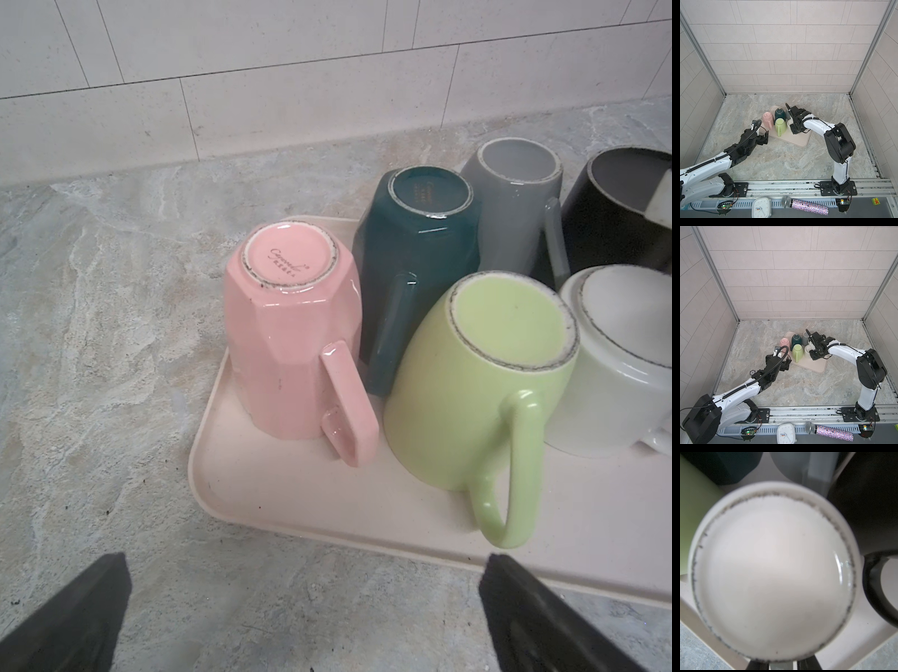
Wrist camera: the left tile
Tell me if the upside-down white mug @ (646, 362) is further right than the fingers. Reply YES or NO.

YES

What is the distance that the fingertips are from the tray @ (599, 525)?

21.7 cm

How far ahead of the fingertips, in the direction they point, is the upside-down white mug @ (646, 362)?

9.8 cm

